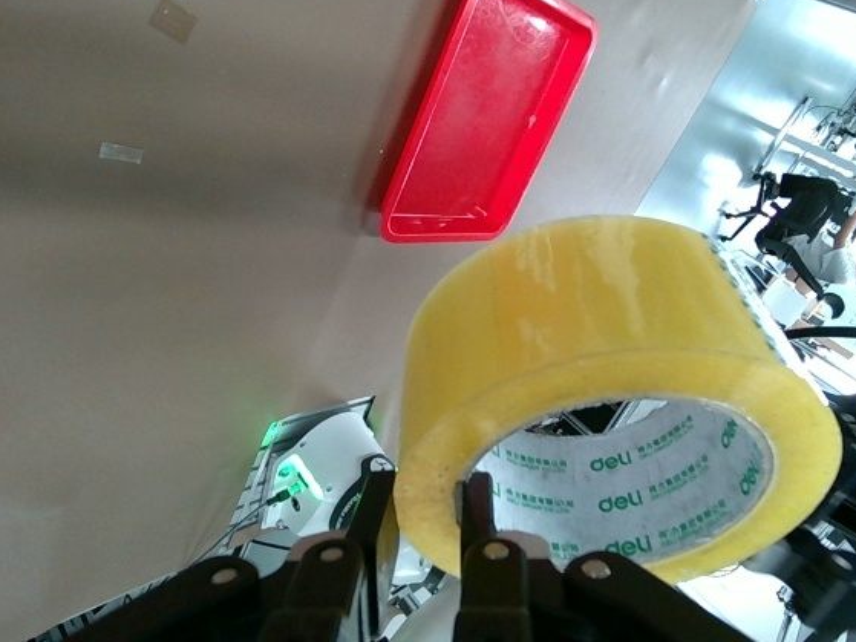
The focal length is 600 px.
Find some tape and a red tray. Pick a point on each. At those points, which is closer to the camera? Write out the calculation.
Tape: at (576, 313), depth ≈ 12.0 cm
Red tray: at (518, 48), depth ≈ 75.1 cm
Comparison: 12.0 < 75.1
Closer: tape
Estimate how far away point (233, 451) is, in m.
0.806
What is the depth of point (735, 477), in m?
0.157
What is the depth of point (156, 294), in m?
0.579
